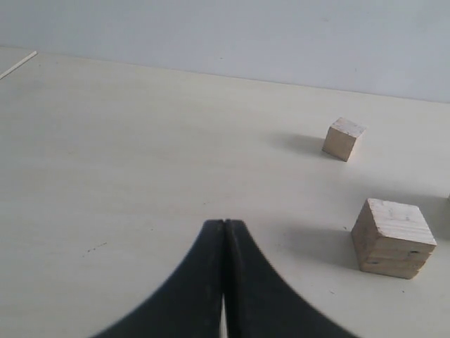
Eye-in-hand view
Sweeping your eyes across from the right edge, would the small pale wooden cube near 344,133 be seen before or after the midpoint?
a. before b. after
a
Should the camera swing right or left to bring the grained light-wood cube near 394,242 toward the centre of the view?
a. left b. right
b
Would the grained light-wood cube near 394,242 sit on the right once the photo is rotated through 180 degrees?
a. yes b. no
b
If the rule is 'grab the grained light-wood cube near 394,242 unless it is farther from the camera than the small pale wooden cube near 344,133', should the grained light-wood cube near 394,242 be grabbed?
a. no b. yes
b
